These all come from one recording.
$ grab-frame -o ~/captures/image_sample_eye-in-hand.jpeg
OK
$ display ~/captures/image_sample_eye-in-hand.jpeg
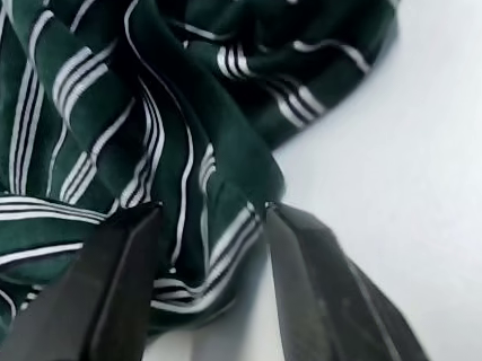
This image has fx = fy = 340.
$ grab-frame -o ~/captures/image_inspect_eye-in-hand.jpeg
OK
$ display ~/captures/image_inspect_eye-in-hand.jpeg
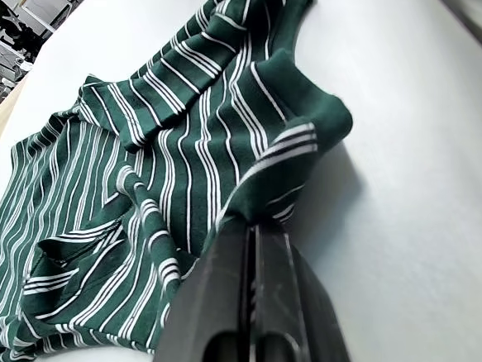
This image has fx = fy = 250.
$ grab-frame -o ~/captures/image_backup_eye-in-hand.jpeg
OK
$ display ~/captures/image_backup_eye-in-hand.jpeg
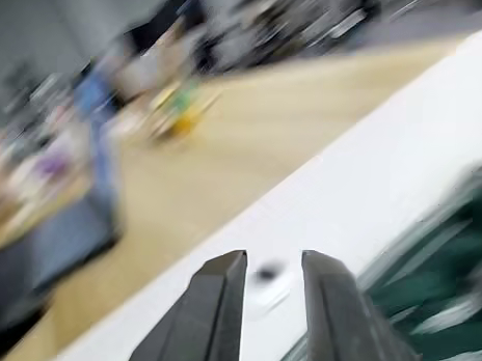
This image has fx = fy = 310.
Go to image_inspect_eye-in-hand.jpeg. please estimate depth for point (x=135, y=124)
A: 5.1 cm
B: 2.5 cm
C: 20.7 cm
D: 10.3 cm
C
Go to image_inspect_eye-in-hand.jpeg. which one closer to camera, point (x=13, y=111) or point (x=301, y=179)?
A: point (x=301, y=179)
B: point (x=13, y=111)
A
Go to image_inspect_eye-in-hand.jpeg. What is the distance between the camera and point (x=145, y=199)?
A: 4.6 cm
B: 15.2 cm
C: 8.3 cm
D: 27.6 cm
B
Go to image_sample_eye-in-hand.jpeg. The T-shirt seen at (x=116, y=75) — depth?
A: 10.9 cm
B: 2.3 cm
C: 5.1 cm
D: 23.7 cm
A
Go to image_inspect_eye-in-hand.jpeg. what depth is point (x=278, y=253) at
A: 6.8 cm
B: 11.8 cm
A
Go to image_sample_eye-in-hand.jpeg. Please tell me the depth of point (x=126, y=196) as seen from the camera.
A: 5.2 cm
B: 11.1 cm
B
